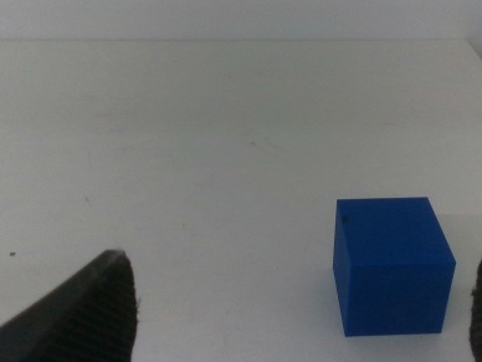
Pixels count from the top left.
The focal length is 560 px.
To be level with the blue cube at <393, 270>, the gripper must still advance one hundred twenty-two millimetres.
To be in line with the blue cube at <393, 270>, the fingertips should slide forty-eight millimetres to the right.
